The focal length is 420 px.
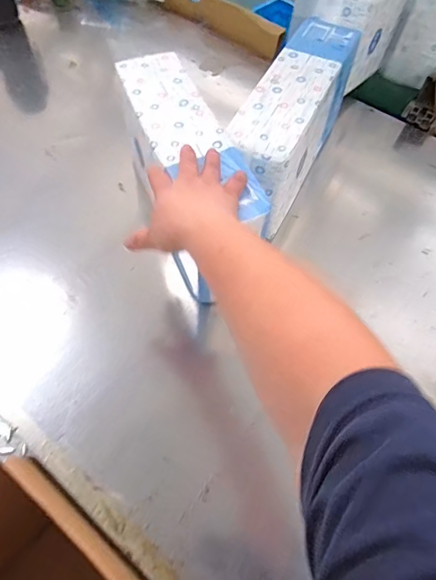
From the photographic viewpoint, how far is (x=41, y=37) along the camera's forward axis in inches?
35.92

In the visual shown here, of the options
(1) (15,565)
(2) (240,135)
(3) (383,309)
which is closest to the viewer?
(2) (240,135)

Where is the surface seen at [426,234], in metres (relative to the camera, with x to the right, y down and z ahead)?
(0.300, -0.081, 0.599)

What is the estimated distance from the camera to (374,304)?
0.54 metres

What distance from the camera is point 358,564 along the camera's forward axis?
0.524 ft

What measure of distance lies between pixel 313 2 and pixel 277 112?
0.24 m

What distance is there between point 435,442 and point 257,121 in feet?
1.37

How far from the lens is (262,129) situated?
49.2 centimetres

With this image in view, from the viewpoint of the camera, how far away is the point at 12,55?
864mm

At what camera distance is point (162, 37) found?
0.90m

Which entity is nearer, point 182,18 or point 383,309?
point 383,309

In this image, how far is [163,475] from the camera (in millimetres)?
432

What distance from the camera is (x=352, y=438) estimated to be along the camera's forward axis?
0.635 ft

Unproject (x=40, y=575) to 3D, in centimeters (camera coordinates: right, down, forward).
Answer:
(-26.9, 43.5, 63.2)

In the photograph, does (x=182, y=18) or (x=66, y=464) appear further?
(x=182, y=18)

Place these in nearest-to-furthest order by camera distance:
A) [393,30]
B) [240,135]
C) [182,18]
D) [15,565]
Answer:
[240,135]
[15,565]
[393,30]
[182,18]

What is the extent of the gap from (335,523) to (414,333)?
40.4 cm

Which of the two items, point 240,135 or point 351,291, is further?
point 351,291

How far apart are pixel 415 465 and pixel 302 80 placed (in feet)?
1.65

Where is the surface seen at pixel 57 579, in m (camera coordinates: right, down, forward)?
(-0.246, 0.446, 0.639)

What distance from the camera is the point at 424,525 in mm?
161

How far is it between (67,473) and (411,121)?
2.433 feet

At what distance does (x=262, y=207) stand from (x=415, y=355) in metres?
0.27
